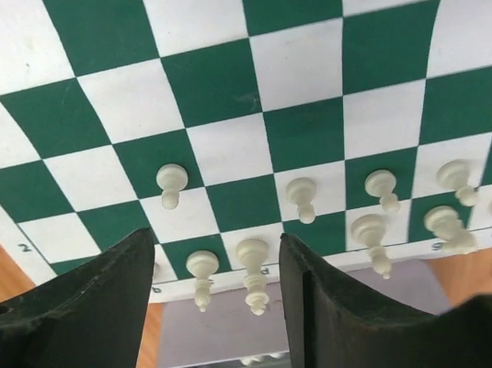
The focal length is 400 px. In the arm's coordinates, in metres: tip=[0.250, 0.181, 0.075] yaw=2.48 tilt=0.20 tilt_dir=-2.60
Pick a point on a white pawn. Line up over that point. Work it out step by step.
White pawn: pixel (170, 176)
Spot straight below the gripper: (210, 150)
Offset right in the picture ≈ -0.020 m
Offset up in the picture ≈ -0.013 m
Picture right, in the arm's axes = (cos(yaw), sin(yaw)) = (cos(2.48), sin(2.48)) = (-0.789, 0.614)
Picture up, in the arm's axes = (-sin(yaw), cos(yaw)) = (-0.614, -0.789)
Move = offset right × picture right + offset up × picture up = -0.020 × (-0.789, 0.614) + (-0.013) × (-0.614, -0.789) = (0.024, -0.002) m
Goal = tip + move = (0.250, 0.181) + (0.024, -0.002) = (0.274, 0.179) m
Length of the move = √(0.024² + (-0.002)²) = 0.024 m
Lined up before moving (within 0.02 m)? 0.024 ≥ 0.02, so no
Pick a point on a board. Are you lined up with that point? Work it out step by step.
Board: pixel (62, 82)
Spot straight below the gripper: (210, 150)
Offset right in the picture ≈ -0.061 m
Offset up in the picture ≈ 0.039 m
Picture right, in the arm's axes = (cos(yaw), sin(yaw)) = (cos(2.48), sin(2.48)) = (-0.789, 0.614)
Picture up, in the arm's axes = (-sin(yaw), cos(yaw)) = (-0.614, -0.789)
Move = offset right × picture right + offset up × picture up = -0.061 × (-0.789, 0.614) + 0.039 × (-0.614, -0.789) = (0.024, -0.068) m
Goal = tip + move = (0.250, 0.181) + (0.024, -0.068) = (0.274, 0.113) m
Length of the move = √(0.024² + (-0.068)²) = 0.072 m
Lined up (within 0.02 m)? 0.072 ≥ 0.02, so no
